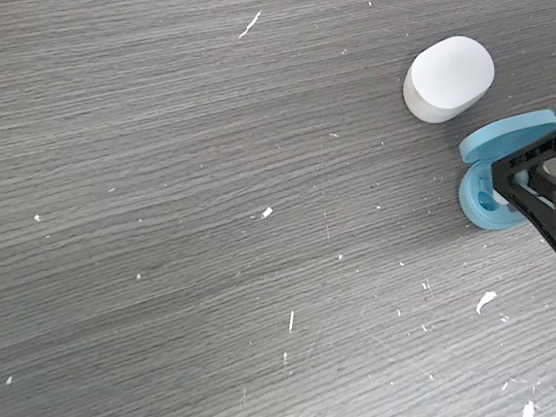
1. distance from the spot at pixel (442, 331) to the spot at pixel (527, 35) (centimetres)? Number only.
21.3
2. distance from the spot at pixel (539, 82) to the spot at pixel (106, 382) (centimetres)? Number only.
31.6
3. distance from the spot at pixel (175, 5) to the spot at pixel (253, 407) (centimetres)? Number only.
22.6
4. Which of the spot at pixel (253, 407) and the spot at pixel (175, 5) is the camera farther from?
spot at pixel (175, 5)
